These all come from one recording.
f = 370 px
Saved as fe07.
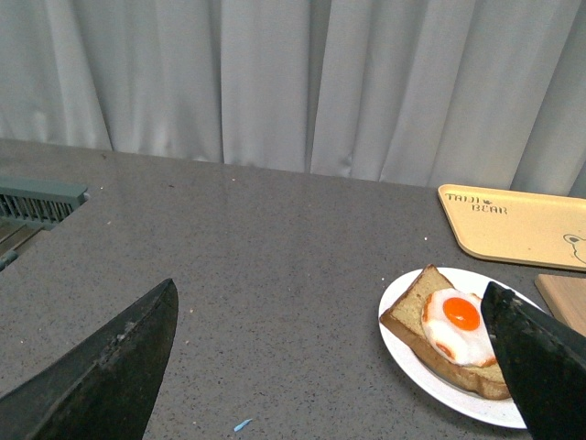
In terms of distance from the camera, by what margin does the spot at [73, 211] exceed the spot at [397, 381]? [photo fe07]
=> 27.3 centimetres.
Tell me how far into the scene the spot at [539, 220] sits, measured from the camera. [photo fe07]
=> 64.5 centimetres.
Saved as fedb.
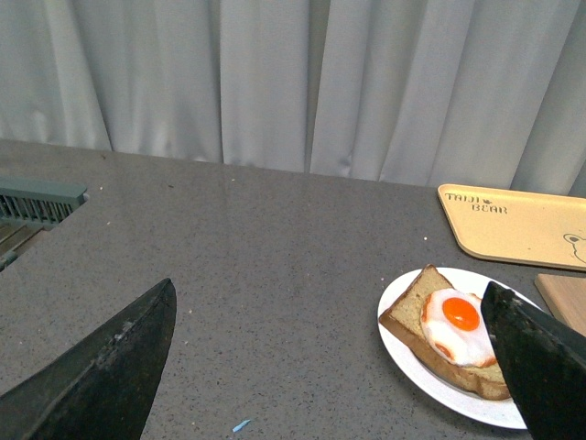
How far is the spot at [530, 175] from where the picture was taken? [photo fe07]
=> 70.0 centimetres.
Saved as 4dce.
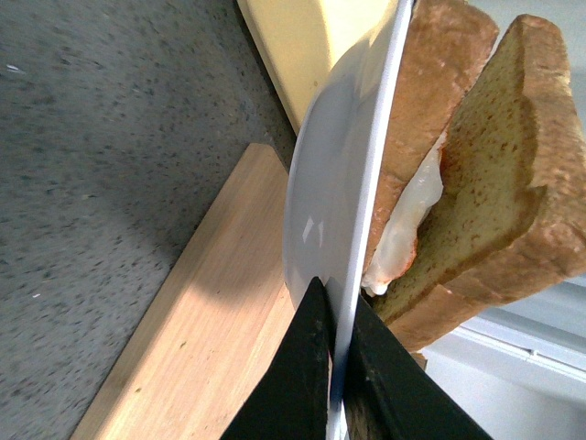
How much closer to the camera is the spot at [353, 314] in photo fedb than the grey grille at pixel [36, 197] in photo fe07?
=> 19.9 centimetres.
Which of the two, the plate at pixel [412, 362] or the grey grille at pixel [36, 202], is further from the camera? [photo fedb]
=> The grey grille.
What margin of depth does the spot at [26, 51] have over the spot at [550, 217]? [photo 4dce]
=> 4.0 centimetres.
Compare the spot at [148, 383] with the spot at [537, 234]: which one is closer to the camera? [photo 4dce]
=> The spot at [537, 234].
